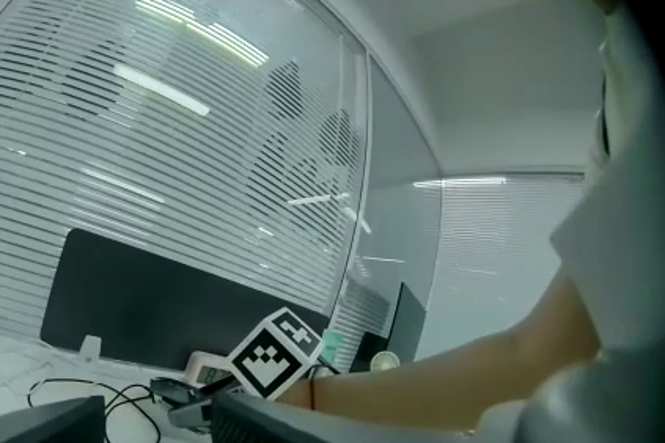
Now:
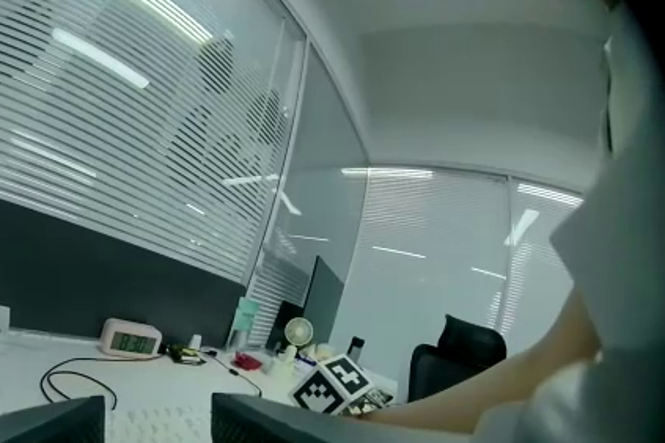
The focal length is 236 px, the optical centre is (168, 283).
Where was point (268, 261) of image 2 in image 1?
[350, 289]
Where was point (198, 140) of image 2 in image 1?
[277, 167]
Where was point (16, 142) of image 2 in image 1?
[105, 178]
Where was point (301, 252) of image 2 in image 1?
[374, 275]
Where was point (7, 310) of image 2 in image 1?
[98, 340]
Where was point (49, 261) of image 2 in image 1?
[141, 294]
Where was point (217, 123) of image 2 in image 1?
[293, 148]
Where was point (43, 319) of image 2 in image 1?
[132, 350]
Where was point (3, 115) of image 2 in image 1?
[92, 152]
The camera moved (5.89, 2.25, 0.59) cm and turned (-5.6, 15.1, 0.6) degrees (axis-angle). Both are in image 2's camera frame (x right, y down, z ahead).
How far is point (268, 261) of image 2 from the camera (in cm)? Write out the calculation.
Match in image 1: (350, 289)
Lens distortion: too large to triangulate
Depth ≈ 93.5 cm
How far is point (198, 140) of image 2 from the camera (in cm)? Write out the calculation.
Match in image 1: (277, 167)
Lens distortion: too large to triangulate
Depth ≈ 64.3 cm
